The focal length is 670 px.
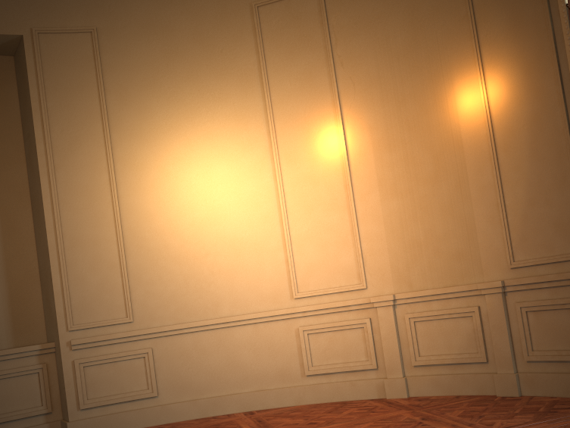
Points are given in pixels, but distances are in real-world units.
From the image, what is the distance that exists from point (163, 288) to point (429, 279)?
8.09 ft

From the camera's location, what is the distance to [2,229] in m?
6.50

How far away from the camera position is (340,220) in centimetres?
605

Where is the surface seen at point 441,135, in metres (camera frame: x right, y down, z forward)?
(1.29, -0.65, 5.50)

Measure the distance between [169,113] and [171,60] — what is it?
0.51m

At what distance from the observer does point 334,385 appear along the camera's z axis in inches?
234

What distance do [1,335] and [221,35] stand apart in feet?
11.5

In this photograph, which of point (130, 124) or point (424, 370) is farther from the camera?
point (130, 124)

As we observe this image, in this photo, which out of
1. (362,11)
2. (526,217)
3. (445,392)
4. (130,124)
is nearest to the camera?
(526,217)

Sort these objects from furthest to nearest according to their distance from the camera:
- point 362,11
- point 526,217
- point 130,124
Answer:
point 130,124, point 362,11, point 526,217

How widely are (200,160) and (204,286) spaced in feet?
3.92

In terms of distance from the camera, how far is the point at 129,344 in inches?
245

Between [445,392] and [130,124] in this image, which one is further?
[130,124]

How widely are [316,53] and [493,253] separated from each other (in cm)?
246

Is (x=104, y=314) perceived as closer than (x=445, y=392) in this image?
No

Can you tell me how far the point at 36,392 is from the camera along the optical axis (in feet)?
20.1

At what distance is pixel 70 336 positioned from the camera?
6.10m

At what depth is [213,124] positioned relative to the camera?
648 centimetres

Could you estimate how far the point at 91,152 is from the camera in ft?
21.0

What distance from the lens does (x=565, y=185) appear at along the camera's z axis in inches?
183

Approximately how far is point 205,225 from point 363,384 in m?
2.08

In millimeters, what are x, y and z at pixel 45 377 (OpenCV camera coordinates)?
(-2188, 1495, 6161)

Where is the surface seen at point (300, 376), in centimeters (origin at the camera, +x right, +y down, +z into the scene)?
(15, 149, 609)
